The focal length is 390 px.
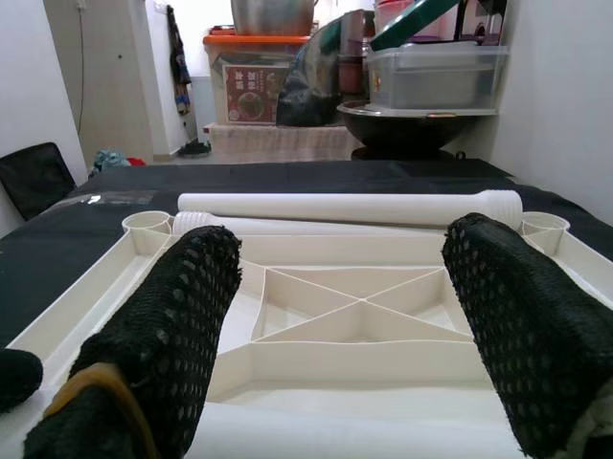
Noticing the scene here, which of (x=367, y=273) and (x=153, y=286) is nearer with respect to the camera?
(x=153, y=286)

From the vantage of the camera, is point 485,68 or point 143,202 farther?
point 485,68

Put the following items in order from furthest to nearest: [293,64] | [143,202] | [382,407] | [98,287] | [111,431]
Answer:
[293,64], [143,202], [98,287], [382,407], [111,431]

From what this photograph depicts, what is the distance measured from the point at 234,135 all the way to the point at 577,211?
3.033ft

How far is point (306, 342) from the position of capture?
9.65 inches

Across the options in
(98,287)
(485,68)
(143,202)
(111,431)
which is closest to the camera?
(111,431)

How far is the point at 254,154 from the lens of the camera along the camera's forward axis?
121.5cm

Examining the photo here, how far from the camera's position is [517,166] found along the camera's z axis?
2.440 ft

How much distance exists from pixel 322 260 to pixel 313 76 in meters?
0.899

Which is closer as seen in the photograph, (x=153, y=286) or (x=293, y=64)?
(x=153, y=286)

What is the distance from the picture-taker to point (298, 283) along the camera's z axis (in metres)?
0.315

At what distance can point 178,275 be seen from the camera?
7.1 cm

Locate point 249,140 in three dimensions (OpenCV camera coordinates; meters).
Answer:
(-0.182, -0.265, 1.197)

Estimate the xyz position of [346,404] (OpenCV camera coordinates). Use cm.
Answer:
(2.2, 10.6, 23.2)

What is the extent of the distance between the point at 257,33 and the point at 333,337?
110.3 cm

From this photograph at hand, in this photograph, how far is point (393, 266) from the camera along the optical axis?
381mm

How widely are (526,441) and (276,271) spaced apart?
0.264 m

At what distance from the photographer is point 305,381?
0.794 feet

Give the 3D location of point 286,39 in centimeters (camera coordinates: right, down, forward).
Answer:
(-6.3, -53.1, 110.4)

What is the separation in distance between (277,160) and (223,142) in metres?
0.173

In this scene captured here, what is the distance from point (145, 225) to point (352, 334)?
11.36 inches

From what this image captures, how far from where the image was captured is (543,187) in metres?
0.666

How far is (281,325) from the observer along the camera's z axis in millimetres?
304
